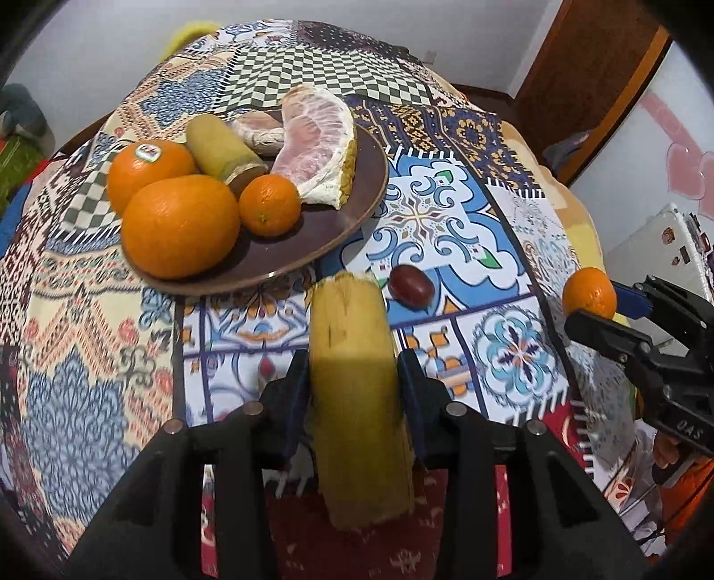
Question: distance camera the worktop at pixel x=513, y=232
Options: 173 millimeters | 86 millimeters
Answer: 173 millimeters

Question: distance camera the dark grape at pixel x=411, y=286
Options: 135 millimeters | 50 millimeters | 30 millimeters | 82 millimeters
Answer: 135 millimeters

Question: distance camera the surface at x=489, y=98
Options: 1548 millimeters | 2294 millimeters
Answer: 1548 millimeters

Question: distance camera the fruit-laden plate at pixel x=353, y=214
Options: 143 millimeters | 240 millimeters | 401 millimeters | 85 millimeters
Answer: 143 millimeters

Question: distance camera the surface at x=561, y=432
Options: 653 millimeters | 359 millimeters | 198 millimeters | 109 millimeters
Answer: 109 millimeters

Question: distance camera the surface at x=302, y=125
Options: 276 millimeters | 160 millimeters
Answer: 160 millimeters

